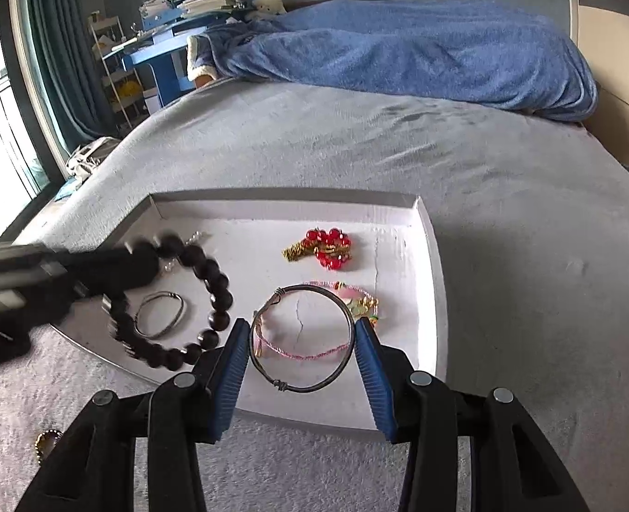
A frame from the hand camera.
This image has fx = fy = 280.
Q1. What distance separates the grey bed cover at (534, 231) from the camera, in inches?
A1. 9.5 in

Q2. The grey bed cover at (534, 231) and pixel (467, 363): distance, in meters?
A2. 0.189 m

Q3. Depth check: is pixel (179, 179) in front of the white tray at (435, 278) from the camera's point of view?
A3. Nope

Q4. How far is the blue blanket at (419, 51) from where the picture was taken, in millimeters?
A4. 624 mm

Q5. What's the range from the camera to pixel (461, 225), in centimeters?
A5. 25.9 cm

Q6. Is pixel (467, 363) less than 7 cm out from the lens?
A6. Nope

